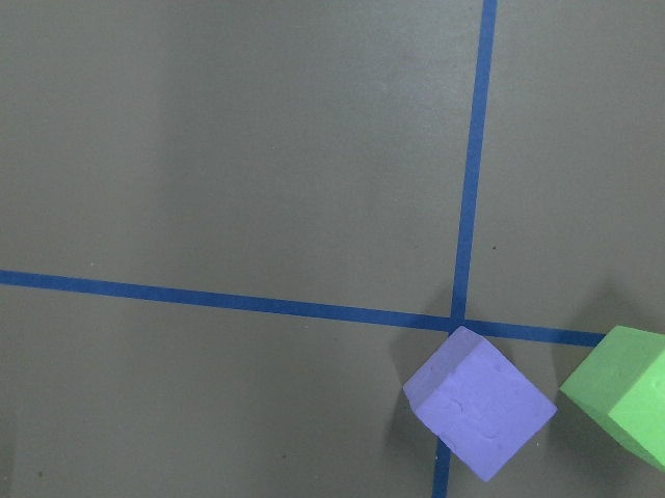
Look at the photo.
Taking depth into account, point (354, 76) and point (578, 23) are 0.164 m apart.
The photo places point (259, 434) at a depth of 0.336 m.
The 3D distance between point (316, 99) and point (259, 434) comes to 0.241 m.
The camera depth at point (177, 171) is 0.343 m.
By my estimate, point (578, 23) is 0.342 m from the camera.
Relative to the camera, point (388, 406) sits at a depth of 0.335 m.
Measured in 3D, the distance from point (177, 171) to point (388, 406) is 0.224 m.
